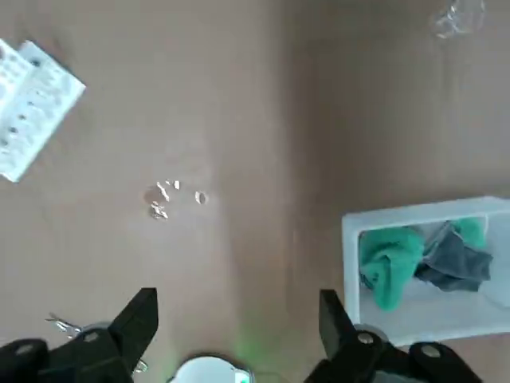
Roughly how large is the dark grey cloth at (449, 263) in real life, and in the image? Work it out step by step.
True size ~ 12.0 cm
Opposite edges: (429, 250), (480, 283)
Size in pixels = sqrt((480 - 429)**2 + (283 - 250)**2) = 61 px
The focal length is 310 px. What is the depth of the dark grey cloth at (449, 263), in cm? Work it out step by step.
Distance from the camera = focal length * true size / size in pixels = 310 * 12.0 / 61 = 61.0 cm
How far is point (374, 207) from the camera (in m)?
0.601
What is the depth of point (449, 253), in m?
0.603
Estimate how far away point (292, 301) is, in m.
0.657
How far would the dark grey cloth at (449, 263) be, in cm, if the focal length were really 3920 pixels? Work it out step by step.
Distance from the camera = focal length * true size / size in pixels = 3920 * 12.0 / 61 = 771.1 cm
